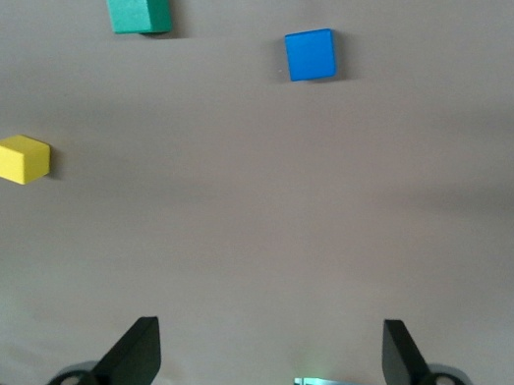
Would a rule saying the gripper must be to the right of the green cube seen at 138,6, in the camera's view, be satisfied?

yes

Splitting the image with a vertical line between the blue block seen at 311,51 and the green cube seen at 138,6, is the blue block seen at 311,51 in the left or right part?

right

